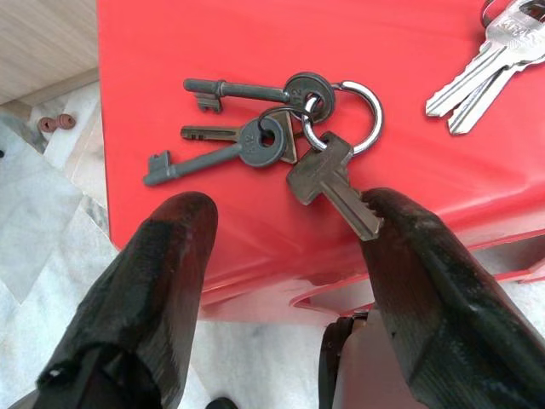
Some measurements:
Depth estimate for the keys at (281, 141), please. Use centimeters.
About 12.1cm from the camera.
The surface at (176, 228) from the keys at (281, 141), distance? Use centimeters.
I get 6.1cm.
What's the distance from my viewpoint to the surface at (176, 228)? Use centimeters.
The depth is 7.1cm.
Estimate the real-world distance between the surface at (317, 250) and the surface at (268, 146). Use centimeters.
Around 4.1cm.
Looking at this photo, what's the depth of the surface at (268, 146)? Use centimeters.
About 12.5cm from the camera.
Checking: how far is the surface at (74, 274) from the surface at (239, 349)? Use centimeters.
Straight line: 44.7cm.
Looking at this photo, is the surface at (261, 229) or the surface at (239, 349) farther from where the picture was taken?
The surface at (239, 349) sits farther back.
